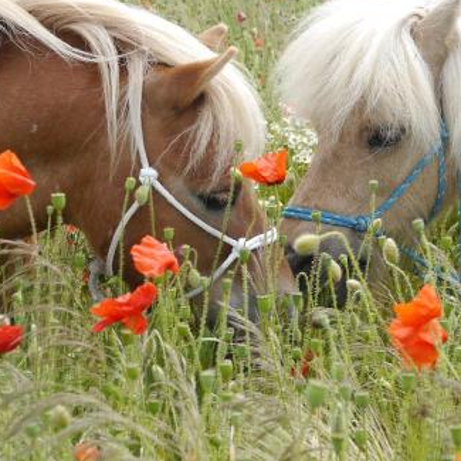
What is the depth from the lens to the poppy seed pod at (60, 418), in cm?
170.9
